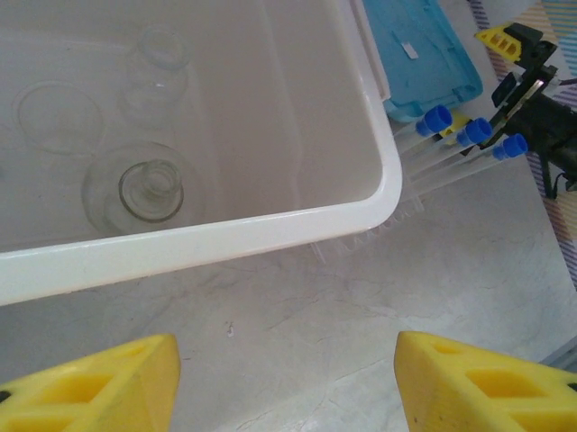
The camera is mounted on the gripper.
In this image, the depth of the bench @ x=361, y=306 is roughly 35.5cm.
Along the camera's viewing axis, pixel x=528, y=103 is 39.3cm out.
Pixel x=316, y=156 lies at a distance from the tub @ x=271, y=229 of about 9.1cm.
